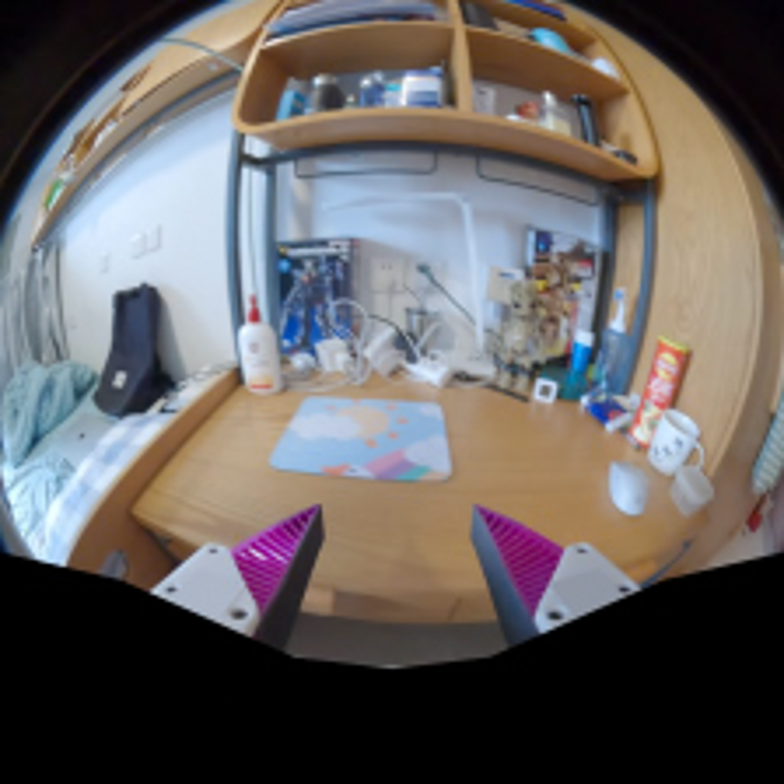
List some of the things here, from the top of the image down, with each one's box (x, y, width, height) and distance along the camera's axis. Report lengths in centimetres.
white pump bottle: [238, 294, 46, 102], 53.9 cm
blue tube: [570, 343, 22, 31], 63.5 cm
white power strip: [406, 357, 49, 31], 62.6 cm
blue mouse pad: [270, 399, 182, 84], 46.7 cm
white computer mouse: [609, 462, 42, 52], 31.2 cm

